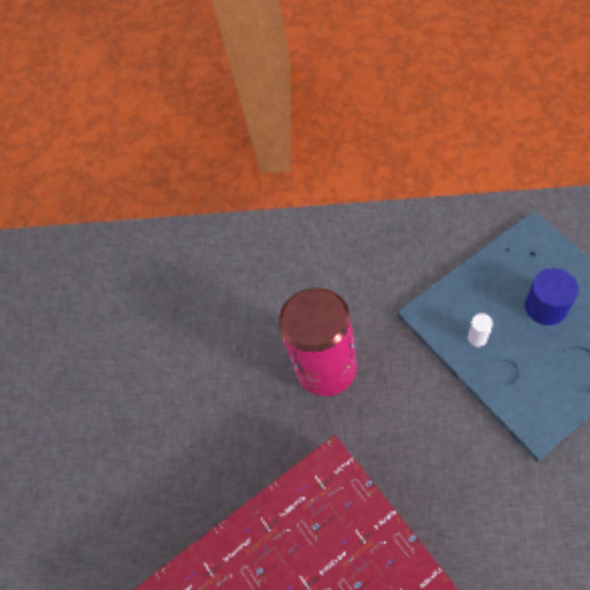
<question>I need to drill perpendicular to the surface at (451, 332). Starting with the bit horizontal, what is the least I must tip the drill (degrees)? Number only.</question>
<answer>90</answer>
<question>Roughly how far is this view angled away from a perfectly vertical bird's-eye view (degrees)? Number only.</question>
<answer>32</answer>
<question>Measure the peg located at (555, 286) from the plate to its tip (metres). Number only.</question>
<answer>0.04</answer>
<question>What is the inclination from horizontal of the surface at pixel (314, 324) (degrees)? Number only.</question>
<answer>0</answer>
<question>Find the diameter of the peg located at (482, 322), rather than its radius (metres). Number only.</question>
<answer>0.02</answer>
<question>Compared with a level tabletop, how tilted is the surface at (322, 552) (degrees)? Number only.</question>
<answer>0</answer>
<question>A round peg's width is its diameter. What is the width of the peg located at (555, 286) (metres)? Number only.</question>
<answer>0.05</answer>
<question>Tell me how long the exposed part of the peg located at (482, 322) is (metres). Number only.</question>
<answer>0.04</answer>
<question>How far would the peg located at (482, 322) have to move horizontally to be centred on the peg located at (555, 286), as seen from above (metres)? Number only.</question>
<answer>0.09</answer>
